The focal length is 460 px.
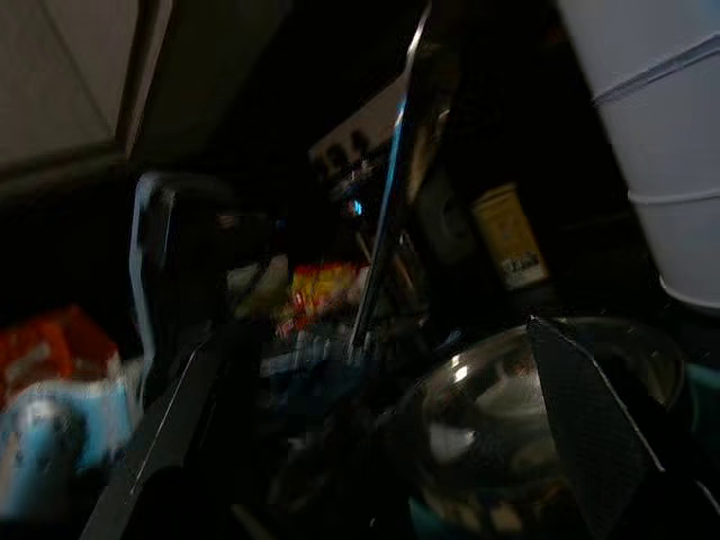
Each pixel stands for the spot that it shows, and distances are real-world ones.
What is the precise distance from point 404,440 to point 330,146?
0.694 m

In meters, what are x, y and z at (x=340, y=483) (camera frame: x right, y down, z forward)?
(-0.016, 0.185, 0.382)

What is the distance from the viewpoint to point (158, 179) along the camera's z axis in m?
0.214

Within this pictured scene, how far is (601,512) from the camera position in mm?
75

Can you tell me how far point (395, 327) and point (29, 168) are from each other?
2.384 ft

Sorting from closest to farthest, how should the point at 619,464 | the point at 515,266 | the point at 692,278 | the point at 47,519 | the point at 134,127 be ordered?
1. the point at 619,464
2. the point at 47,519
3. the point at 692,278
4. the point at 515,266
5. the point at 134,127

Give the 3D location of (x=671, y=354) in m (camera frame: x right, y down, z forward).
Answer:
(0.158, 0.047, 0.229)

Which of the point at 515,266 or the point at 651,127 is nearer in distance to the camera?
the point at 651,127

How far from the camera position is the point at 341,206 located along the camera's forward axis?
605mm

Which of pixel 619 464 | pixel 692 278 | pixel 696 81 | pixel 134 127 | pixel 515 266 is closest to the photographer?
pixel 619 464

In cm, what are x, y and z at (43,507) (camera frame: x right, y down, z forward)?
(-16.5, 12.8, 23.9)

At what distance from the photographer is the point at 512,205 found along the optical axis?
628 mm

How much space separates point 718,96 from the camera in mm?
290

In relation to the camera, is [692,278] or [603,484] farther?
[692,278]

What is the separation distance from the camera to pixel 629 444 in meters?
0.070

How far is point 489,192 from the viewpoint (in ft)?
2.096

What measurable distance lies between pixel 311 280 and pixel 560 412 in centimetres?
77.7

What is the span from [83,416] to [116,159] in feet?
2.684

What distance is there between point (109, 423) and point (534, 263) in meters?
0.547

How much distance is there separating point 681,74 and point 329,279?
2.024 feet

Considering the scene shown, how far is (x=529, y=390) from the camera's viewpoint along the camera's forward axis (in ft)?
0.970

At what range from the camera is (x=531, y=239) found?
627 millimetres

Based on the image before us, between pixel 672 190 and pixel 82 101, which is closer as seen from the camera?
pixel 672 190
